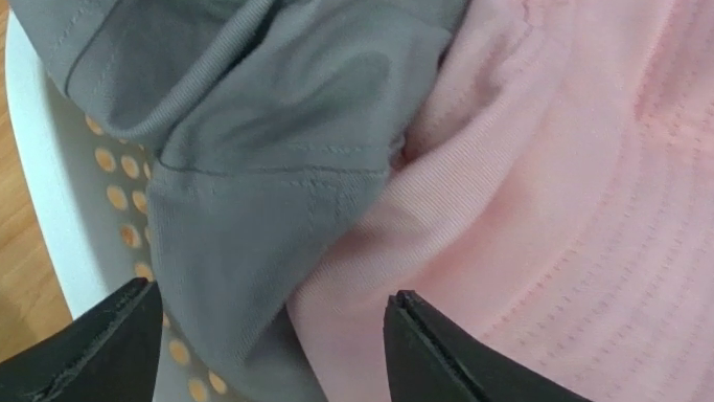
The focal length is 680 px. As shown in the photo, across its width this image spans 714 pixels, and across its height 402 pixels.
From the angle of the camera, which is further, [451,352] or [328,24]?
[328,24]

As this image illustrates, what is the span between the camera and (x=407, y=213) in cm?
17.1

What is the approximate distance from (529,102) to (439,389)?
99 millimetres

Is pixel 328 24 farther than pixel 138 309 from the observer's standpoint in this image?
Yes

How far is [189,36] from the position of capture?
0.169 metres

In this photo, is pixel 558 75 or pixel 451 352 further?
pixel 558 75

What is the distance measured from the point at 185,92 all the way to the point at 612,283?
0.110m

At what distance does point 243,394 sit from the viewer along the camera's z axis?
0.563 feet

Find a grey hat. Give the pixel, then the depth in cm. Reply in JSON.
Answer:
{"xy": [240, 14], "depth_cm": 16.4}

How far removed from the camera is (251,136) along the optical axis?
16.2 cm

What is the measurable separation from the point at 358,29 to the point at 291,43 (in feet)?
0.058

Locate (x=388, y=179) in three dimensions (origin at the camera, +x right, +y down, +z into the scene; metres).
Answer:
(0.007, -0.005, 0.170)

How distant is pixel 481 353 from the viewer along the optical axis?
109mm

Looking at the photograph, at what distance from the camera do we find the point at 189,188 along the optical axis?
0.162 m

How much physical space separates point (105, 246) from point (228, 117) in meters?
0.045

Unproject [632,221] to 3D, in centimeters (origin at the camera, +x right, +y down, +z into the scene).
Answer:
(6.7, 0.5, 17.5)

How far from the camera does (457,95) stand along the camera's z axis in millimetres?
183

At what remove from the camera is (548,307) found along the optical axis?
0.544 ft

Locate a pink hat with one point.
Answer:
(634, 171)

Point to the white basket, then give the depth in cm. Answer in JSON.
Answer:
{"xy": [84, 233], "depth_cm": 16.0}
